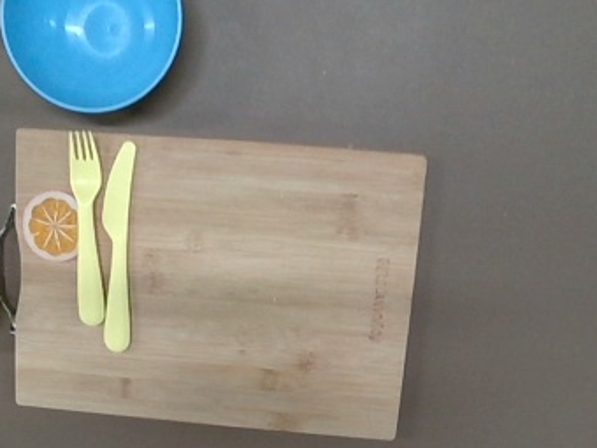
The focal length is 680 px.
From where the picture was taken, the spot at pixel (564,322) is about 572 millimetres away.
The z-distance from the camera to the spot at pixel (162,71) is 499 millimetres.
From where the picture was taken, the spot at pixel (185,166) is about 539 millimetres away.
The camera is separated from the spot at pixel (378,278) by 552 millimetres.
